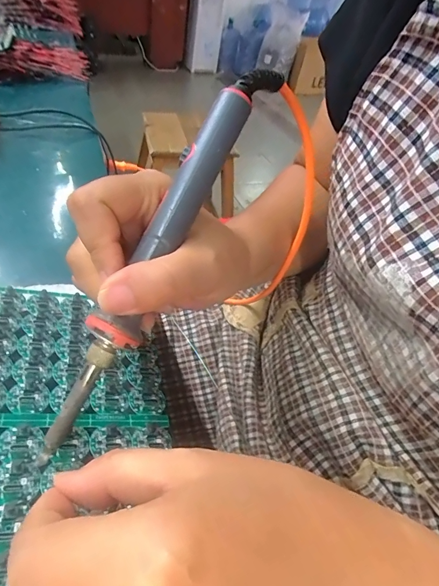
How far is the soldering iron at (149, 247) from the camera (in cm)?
18.1
